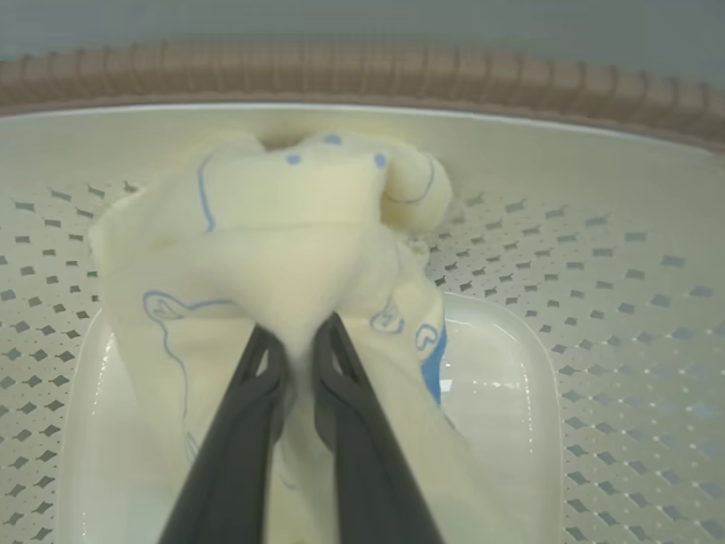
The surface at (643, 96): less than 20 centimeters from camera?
yes
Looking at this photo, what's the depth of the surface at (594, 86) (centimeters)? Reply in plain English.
The estimated depth of the surface at (594, 86) from the camera is 9.9 centimeters.
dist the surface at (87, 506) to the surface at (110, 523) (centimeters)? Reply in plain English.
The distance from the surface at (87, 506) to the surface at (110, 523) is 1.4 centimeters.
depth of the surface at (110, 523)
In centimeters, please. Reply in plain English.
From where the picture was taken, the surface at (110, 523) is about 18.7 centimeters away.
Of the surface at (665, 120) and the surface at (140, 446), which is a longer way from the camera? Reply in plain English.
Comparing how far the surface at (665, 120) and the surface at (140, 446) are from the camera, the farther is the surface at (140, 446).
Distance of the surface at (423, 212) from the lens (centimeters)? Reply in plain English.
Measured from the camera, the surface at (423, 212) is 12.2 centimeters away.
